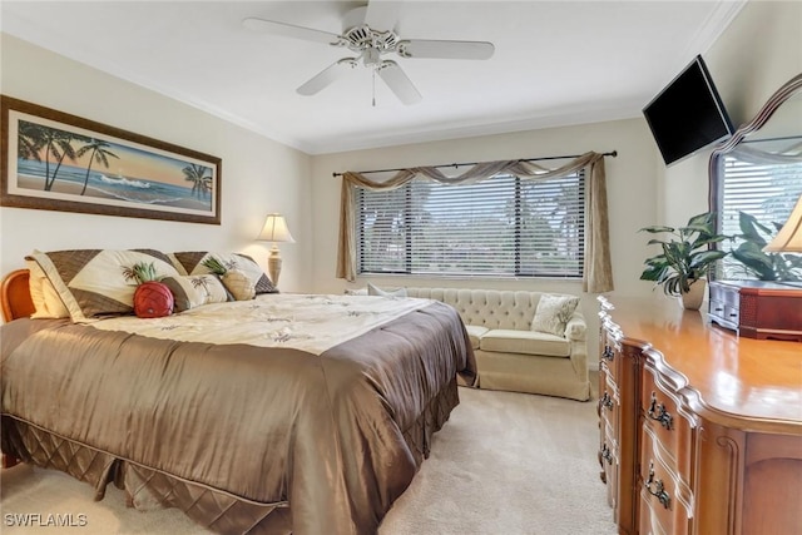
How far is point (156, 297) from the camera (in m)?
2.256
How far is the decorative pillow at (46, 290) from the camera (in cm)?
216.8
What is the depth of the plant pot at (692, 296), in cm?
193.0
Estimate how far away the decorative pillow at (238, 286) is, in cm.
303.9
